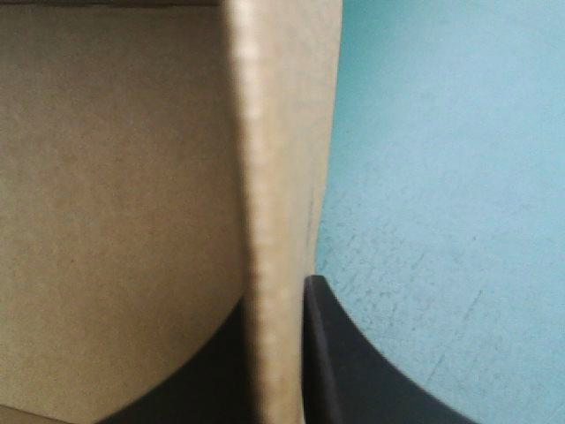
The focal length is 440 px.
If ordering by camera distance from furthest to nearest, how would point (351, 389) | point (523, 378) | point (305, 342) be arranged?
point (523, 378) → point (305, 342) → point (351, 389)

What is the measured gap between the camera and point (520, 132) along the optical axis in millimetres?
356

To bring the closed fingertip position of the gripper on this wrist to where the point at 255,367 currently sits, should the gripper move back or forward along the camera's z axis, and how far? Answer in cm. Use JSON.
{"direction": "back", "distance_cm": 4.6}

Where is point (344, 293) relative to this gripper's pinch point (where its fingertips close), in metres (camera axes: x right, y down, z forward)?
(0.046, 0.044, 0.202)

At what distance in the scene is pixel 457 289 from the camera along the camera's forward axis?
1.060 ft

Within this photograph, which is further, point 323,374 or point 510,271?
point 510,271

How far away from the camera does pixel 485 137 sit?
1.171ft

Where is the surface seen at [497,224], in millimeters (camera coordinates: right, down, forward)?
(165, 25, 335)

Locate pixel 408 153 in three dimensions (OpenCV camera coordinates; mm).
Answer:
(103, -31, 356)

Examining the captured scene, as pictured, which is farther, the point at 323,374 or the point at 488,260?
the point at 488,260

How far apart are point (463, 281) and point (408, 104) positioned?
0.149 m

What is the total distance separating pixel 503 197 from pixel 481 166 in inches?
1.14

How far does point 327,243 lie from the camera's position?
0.337 m

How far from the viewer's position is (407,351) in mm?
312

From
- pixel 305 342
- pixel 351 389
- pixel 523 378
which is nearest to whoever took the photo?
pixel 351 389

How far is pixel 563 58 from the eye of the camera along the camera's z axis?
0.375 meters

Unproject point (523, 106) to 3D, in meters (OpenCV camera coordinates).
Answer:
(0.200, -0.070, 0.363)

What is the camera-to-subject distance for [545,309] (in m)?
0.314

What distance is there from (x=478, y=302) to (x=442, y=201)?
3.08 inches

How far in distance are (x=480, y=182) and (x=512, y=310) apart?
98 mm

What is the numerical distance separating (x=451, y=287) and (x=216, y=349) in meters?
0.282

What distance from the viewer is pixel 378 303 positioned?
322mm

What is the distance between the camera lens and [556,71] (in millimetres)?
372

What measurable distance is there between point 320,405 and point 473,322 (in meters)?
0.285

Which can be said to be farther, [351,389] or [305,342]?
[305,342]

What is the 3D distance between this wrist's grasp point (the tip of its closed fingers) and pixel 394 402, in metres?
0.059

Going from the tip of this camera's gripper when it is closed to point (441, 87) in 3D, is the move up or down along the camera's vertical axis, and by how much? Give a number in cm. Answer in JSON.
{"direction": "up", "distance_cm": 12.1}
